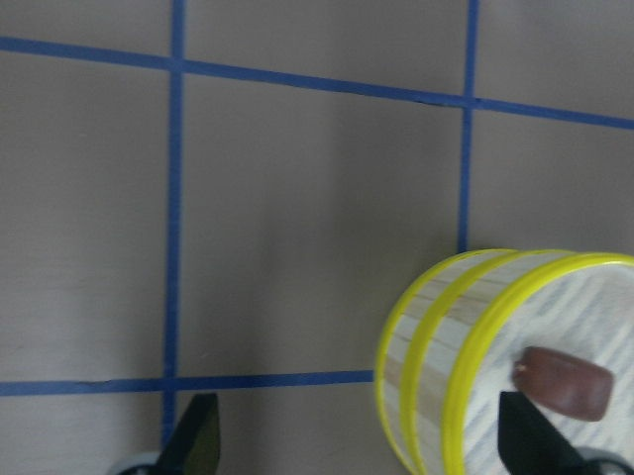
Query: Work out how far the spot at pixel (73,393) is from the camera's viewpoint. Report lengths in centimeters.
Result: 33.4 cm
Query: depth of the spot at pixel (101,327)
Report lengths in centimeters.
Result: 33.8 cm
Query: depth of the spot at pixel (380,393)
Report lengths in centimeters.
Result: 36.9 cm
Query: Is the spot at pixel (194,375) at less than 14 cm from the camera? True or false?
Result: False
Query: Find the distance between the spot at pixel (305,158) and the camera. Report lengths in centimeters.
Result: 37.0 cm
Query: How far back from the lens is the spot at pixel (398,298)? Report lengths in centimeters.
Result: 38.9 cm
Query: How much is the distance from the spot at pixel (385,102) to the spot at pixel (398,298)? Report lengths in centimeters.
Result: 16.6 cm
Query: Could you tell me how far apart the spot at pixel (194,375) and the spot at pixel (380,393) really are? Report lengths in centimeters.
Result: 14.8 cm
